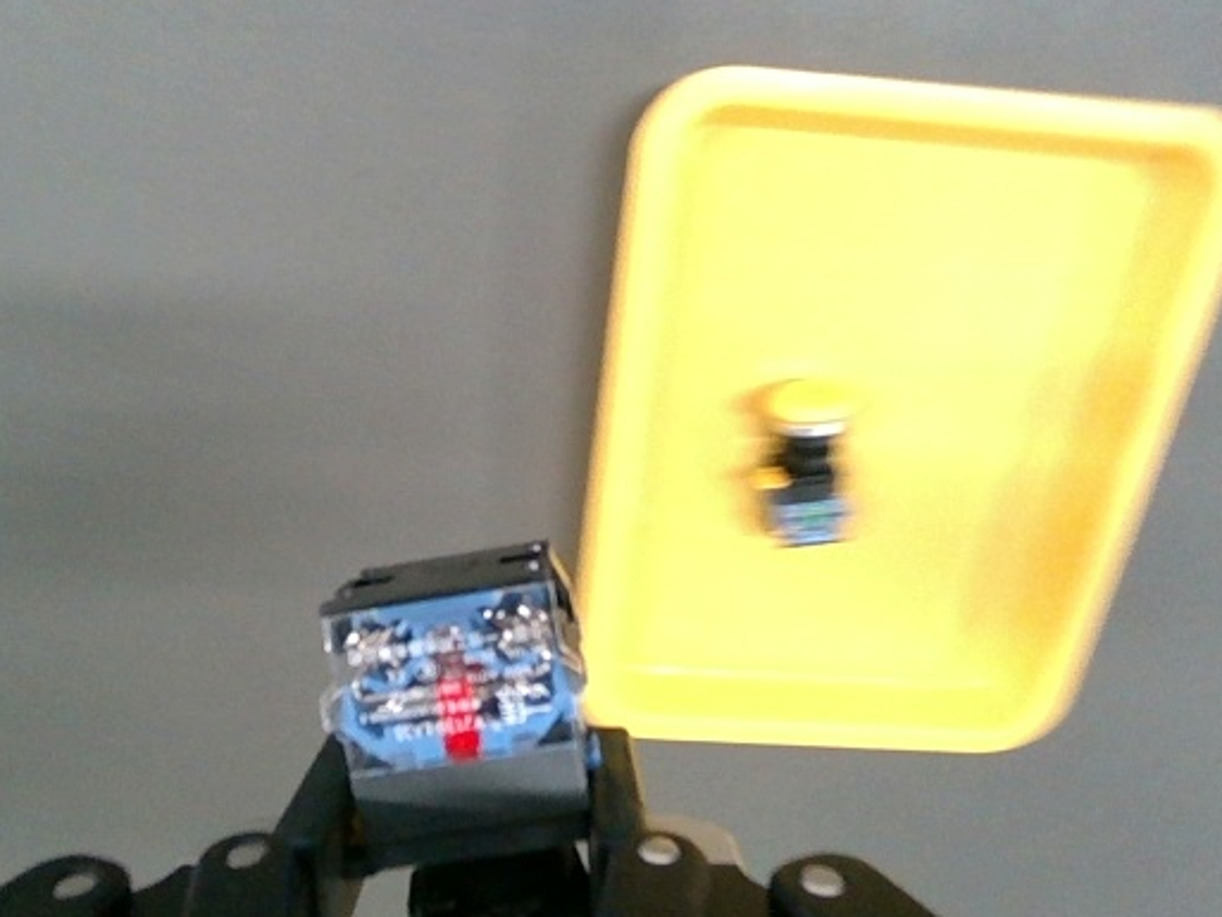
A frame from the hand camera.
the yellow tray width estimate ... 10.6 inches
